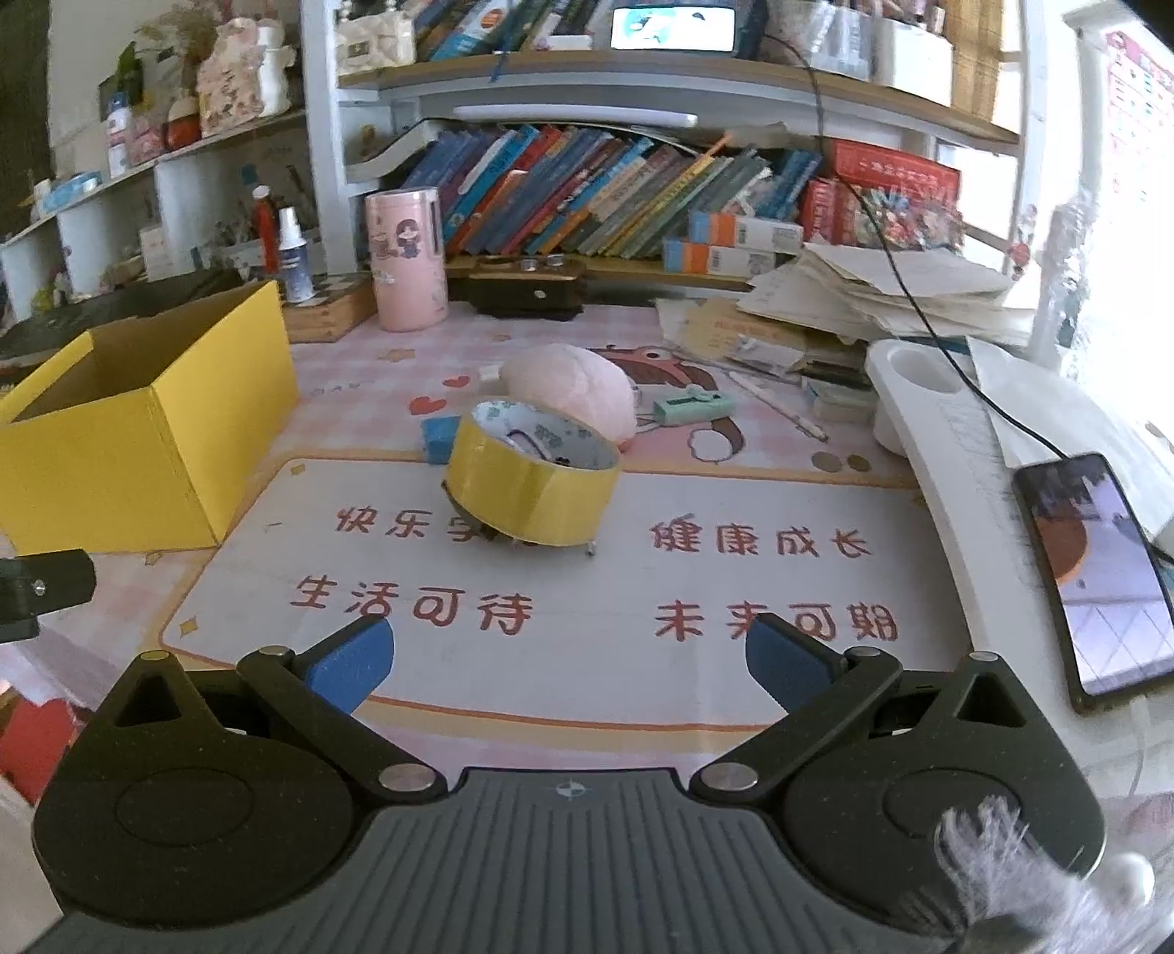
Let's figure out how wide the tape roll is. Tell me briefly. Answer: The tape roll: about 8.5 cm.
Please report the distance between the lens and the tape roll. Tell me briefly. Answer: Depth: 25.9 cm.
